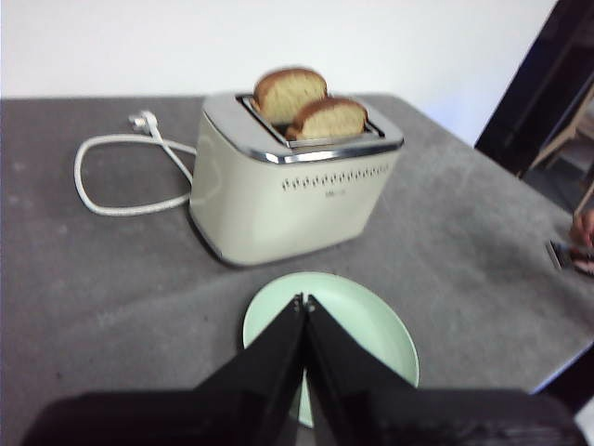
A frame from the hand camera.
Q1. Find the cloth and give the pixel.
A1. No cloth in this image

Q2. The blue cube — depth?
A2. Not visible

